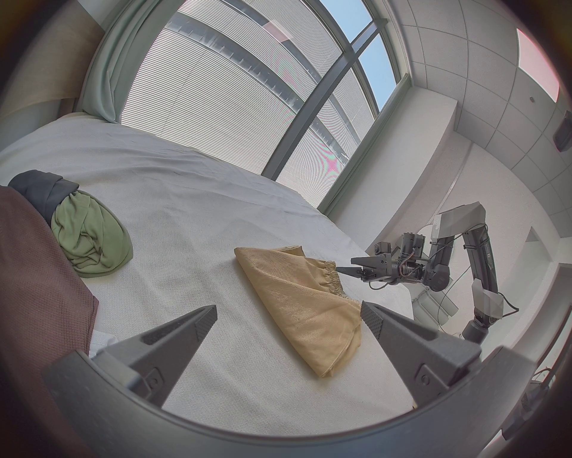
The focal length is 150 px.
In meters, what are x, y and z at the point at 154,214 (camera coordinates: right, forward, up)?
(-0.250, 0.238, 0.029)

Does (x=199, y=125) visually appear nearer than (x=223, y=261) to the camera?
No

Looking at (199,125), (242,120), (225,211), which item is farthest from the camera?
(242,120)

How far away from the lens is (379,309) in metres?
0.077

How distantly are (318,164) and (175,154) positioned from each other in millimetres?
1490

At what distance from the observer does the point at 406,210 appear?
1.941 m

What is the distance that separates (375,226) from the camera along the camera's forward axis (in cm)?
182.4

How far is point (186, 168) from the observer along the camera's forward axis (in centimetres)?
50.0

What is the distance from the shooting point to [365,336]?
0.282 metres

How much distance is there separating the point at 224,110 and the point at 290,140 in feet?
2.126

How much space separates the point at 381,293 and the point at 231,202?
0.672 metres

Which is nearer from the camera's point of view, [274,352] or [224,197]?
[274,352]

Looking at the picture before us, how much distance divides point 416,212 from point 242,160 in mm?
2570

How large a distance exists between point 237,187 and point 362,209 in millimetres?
1774

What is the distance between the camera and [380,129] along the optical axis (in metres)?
1.669

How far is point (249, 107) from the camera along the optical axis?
0.988m

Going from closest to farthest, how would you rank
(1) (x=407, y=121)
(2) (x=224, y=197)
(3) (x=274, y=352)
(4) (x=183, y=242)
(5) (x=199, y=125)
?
(3) (x=274, y=352), (4) (x=183, y=242), (2) (x=224, y=197), (5) (x=199, y=125), (1) (x=407, y=121)

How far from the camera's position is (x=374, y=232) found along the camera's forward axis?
1.829m

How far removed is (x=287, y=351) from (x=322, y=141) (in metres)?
1.788

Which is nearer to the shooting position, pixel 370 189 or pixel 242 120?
pixel 242 120

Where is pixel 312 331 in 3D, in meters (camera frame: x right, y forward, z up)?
(0.038, 0.193, -0.144)

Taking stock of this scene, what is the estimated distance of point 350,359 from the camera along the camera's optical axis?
0.695ft

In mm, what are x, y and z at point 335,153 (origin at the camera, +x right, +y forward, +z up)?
(604, 1723, 925)
